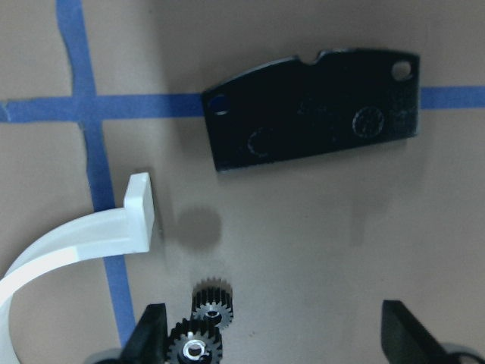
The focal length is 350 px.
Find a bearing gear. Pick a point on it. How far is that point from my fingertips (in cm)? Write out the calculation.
Where the fingertips would meet: pixel (271, 309), depth ~ 16.0 cm
Bearing gear: pixel (211, 302), depth ~ 17.7 cm
Ahead = object depth - fingertip depth = 17.7 - 16.0 = 1.7 cm
Right of the fingertips ~ -2.9 cm
Down from the fingertips ~ 0.3 cm
Straight-line distance = sqrt(ahead**2 + right**2 + down**2) = sqrt(1.7**2 + (-2.9)**2 + 0.3**2) = 3.4 cm
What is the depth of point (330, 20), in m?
0.14
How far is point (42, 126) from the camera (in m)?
0.14
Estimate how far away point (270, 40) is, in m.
0.14
